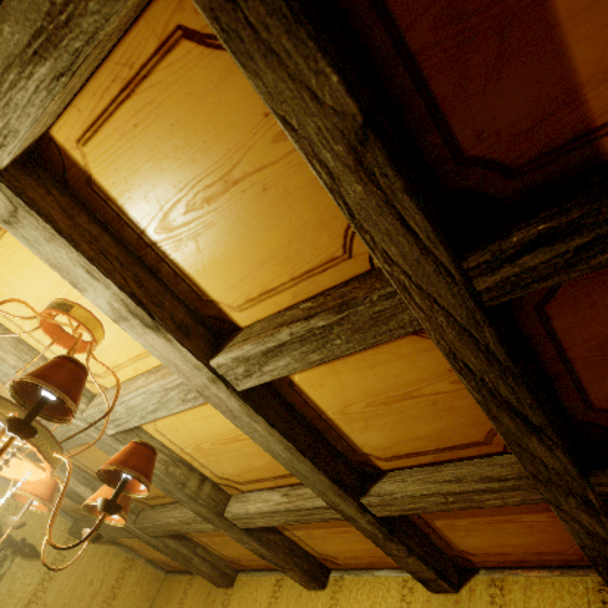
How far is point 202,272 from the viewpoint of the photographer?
4.58ft

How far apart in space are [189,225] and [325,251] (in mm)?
370

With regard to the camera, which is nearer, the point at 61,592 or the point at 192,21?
the point at 192,21

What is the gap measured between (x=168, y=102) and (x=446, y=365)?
38.0 inches

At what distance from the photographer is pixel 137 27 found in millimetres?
1023

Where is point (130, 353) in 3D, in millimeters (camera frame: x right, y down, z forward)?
(-637, 193, 1771)

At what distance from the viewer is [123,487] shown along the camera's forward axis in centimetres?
129

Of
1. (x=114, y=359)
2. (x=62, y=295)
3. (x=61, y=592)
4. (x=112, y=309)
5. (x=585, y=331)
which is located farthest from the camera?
(x=61, y=592)

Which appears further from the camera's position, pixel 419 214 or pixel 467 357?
pixel 467 357

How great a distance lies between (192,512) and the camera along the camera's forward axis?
8.14 ft

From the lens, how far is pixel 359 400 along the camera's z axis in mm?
1573

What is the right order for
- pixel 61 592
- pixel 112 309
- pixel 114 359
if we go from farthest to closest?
pixel 61 592 > pixel 114 359 > pixel 112 309

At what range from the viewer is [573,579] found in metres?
1.87

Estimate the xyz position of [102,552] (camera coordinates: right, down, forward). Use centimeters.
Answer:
(-151, 187, 341)

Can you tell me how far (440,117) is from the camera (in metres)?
0.95

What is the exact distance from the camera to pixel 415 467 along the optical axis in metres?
1.74

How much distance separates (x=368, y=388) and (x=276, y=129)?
2.74ft

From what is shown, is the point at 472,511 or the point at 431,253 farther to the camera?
the point at 472,511

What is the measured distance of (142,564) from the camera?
141 inches

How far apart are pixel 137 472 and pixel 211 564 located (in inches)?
87.8

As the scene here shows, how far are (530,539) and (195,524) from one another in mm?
1694

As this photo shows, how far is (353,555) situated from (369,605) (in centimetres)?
27

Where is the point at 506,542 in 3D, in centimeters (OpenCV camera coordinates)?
(89, 105, 192)
